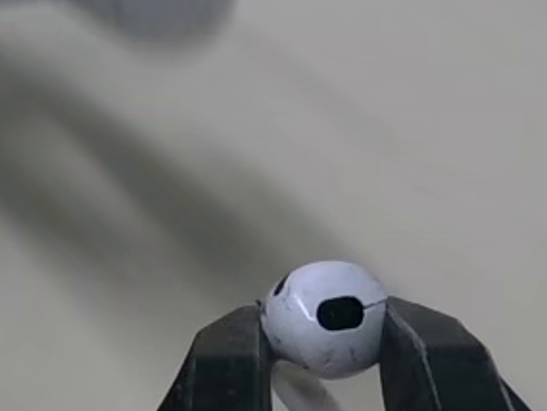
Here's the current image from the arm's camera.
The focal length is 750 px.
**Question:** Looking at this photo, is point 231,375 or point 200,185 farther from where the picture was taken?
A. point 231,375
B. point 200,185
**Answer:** B.

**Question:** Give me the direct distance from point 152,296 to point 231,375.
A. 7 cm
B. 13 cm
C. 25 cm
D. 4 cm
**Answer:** B.

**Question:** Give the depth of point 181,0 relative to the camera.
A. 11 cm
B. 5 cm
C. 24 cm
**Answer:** A.

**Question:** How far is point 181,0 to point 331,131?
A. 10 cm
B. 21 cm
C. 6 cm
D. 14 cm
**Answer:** D.

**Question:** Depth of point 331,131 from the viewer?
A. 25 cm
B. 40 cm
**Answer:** A.

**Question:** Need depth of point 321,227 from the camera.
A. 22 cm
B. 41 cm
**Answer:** A.

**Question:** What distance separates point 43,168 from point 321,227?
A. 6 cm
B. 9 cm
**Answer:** B.

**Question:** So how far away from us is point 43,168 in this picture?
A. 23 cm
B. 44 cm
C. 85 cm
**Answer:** A.

